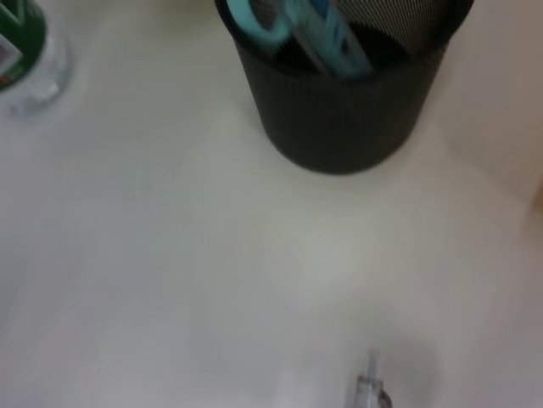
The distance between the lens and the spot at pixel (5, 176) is 26 cm.
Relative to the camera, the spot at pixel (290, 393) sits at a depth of 21 cm.
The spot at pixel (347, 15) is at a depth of 24 cm.
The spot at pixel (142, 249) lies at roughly 24 cm from the camera.
